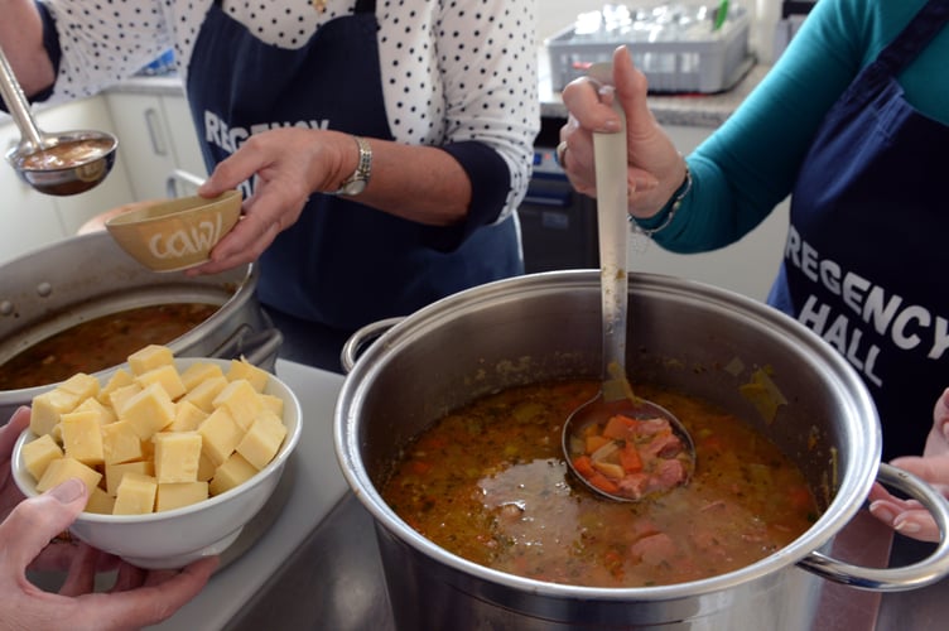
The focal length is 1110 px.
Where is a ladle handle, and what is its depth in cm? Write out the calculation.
Pixel: (613, 240)
Edges: (613, 99), (613, 376)
Size in the image = 376 − 99 = 277 px
Real size ≈ 19.5 cm
Depth = focal length × real size / size in the image = 1110 × 19.5 / 277 = 78.1 cm
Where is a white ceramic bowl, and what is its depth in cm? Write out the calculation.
Pixel: (182, 521)
Edges: (81, 539), (298, 441)
Size in the image = √((298 − 81)² + (539 − 441)²) = 238 px
Real size ≈ 14.5 cm
Depth = focal length × real size / size in the image = 1110 × 14.5 / 238 = 67.6 cm
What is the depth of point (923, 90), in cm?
91.3
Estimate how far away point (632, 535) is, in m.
0.749
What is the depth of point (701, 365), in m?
0.858
